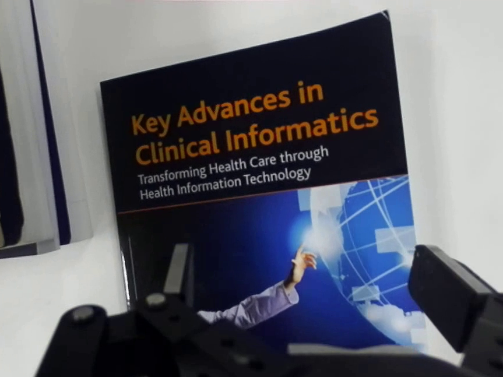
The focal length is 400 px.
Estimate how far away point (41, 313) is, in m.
0.25
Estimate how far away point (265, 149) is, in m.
0.20
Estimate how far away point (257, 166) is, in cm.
20.2
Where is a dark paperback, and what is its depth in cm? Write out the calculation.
Position in the image: (254, 134)
Endpoints: (117, 214), (408, 180)
Size in pixels = sqrt((408 - 117)**2 + (214 - 180)**2) = 293 px
True size ~ 15.1 cm
Depth = focal length * true size / size in pixels = 400 * 15.1 / 293 = 20.6 cm
